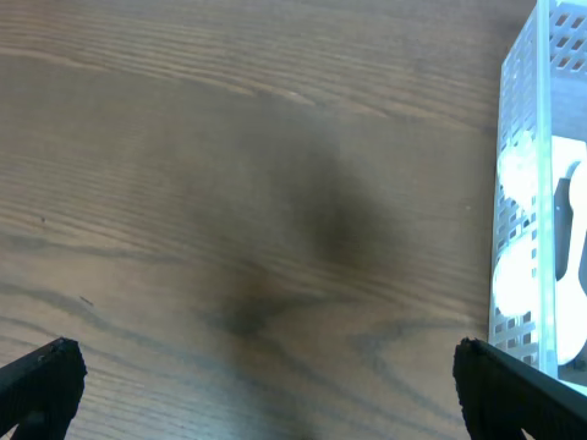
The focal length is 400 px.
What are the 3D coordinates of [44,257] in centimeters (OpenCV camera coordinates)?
(-20.7, 3.1, 31.3)

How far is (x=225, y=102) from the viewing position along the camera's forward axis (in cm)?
38.6

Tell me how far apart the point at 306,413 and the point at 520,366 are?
0.745 feet

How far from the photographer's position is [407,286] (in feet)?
1.038

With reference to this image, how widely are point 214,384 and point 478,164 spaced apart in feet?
0.950

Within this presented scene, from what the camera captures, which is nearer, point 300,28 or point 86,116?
point 86,116

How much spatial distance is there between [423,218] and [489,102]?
14.8cm

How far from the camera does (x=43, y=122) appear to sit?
1.212 feet

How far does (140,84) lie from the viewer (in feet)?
1.287

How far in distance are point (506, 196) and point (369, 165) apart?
0.110 m

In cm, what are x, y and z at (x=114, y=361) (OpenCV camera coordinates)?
(-13.3, 10.5, 28.4)

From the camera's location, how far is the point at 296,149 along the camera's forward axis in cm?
36.5

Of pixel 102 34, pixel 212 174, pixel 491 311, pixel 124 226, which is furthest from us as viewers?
pixel 102 34

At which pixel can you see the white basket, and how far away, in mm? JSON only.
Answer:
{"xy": [517, 183], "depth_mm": 301}

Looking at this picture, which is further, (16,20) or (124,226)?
(16,20)

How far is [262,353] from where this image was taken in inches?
11.46

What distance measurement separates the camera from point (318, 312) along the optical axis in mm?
305

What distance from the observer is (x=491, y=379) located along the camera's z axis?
0.272 feet
